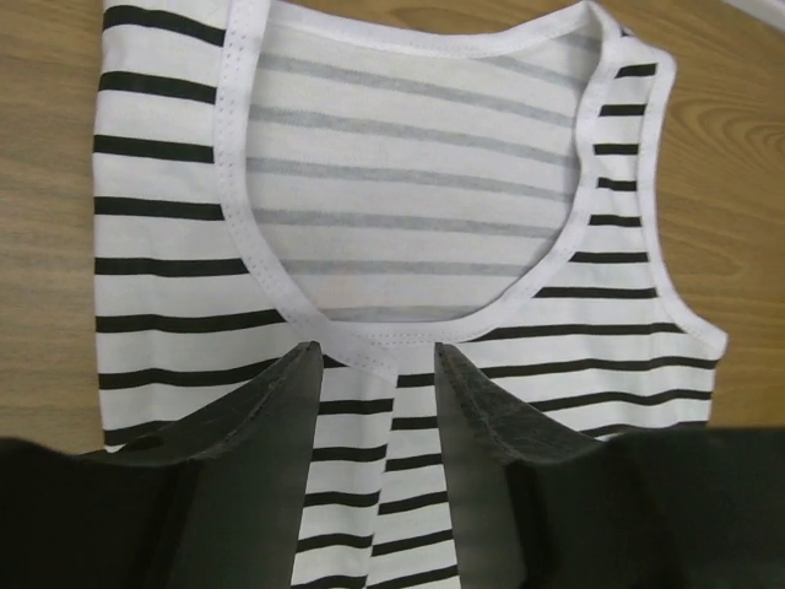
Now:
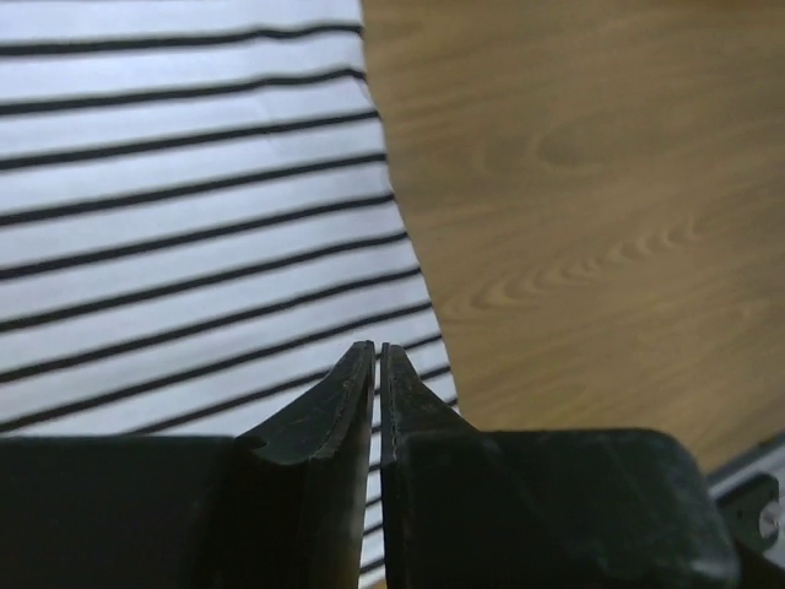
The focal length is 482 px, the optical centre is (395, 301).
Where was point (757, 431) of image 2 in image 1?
out of view
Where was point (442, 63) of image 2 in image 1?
out of view
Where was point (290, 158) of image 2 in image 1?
out of view
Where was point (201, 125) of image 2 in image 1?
out of view
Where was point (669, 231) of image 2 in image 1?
out of view
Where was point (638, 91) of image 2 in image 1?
out of view
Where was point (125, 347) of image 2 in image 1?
out of view
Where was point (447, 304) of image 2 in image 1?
out of view
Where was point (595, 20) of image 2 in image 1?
out of view
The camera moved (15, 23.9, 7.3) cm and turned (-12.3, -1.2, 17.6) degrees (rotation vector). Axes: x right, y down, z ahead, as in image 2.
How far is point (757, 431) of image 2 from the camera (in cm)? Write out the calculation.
Same point in image 1: out of view, so can't triangulate
Depth ~ 38.6 cm
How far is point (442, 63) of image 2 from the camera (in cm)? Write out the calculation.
Same point in image 1: out of view, so can't triangulate
Depth ~ 22.6 cm
